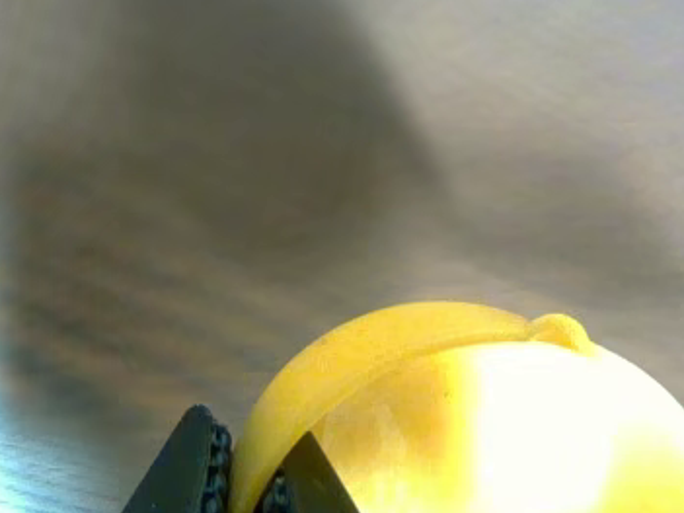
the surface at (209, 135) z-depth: 0.156 meters
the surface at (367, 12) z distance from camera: 0.175 meters
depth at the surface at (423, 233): 0.180 meters
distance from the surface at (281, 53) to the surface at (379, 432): 0.102 meters
